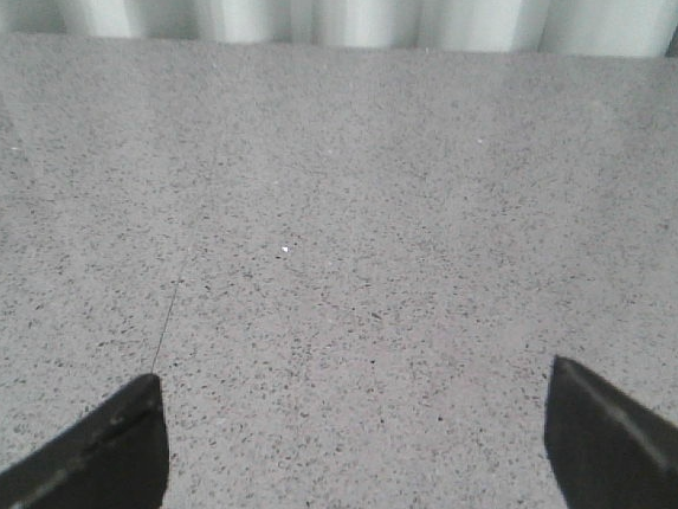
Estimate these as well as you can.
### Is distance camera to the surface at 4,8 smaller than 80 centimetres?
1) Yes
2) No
1) Yes

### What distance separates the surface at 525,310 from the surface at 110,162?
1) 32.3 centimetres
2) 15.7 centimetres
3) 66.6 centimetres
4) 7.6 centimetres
1) 32.3 centimetres

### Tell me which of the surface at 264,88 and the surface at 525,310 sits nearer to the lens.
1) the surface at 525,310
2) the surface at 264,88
1) the surface at 525,310

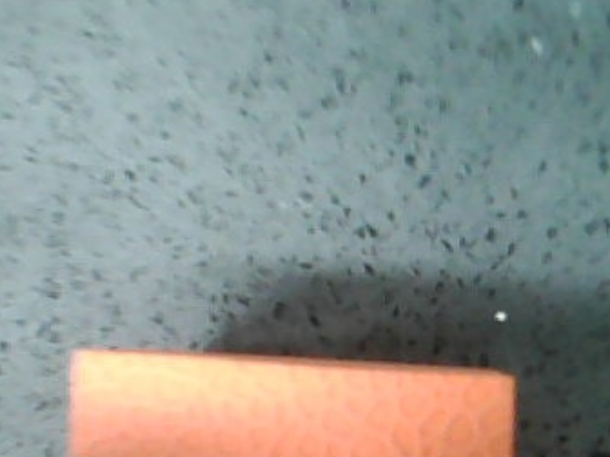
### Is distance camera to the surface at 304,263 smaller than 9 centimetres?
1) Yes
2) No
2) No

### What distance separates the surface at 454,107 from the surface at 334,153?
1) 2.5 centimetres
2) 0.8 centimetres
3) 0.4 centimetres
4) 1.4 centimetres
1) 2.5 centimetres

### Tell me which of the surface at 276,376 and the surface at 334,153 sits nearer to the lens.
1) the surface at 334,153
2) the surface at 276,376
2) the surface at 276,376

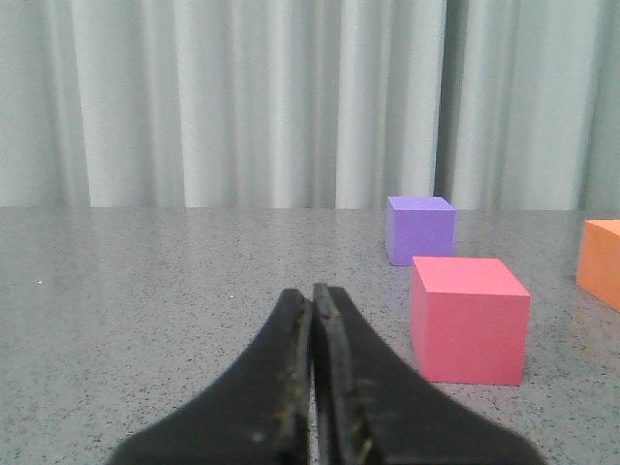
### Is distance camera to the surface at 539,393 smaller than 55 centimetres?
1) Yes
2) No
1) Yes

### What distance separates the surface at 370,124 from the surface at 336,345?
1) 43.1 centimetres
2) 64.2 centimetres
2) 64.2 centimetres

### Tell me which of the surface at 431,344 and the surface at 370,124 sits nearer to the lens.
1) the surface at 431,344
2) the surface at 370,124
1) the surface at 431,344

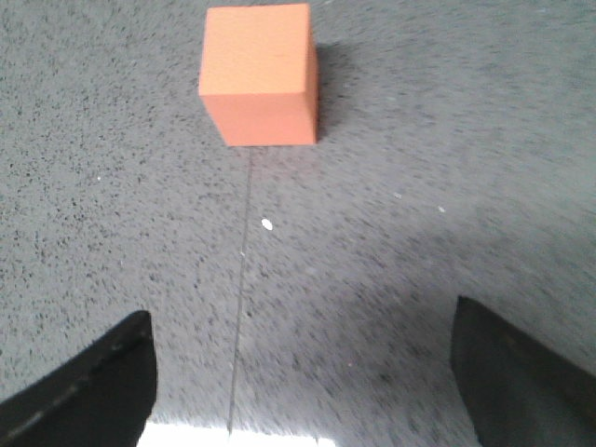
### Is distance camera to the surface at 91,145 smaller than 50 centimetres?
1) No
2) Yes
2) Yes

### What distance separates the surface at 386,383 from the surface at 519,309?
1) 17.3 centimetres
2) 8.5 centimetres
2) 8.5 centimetres

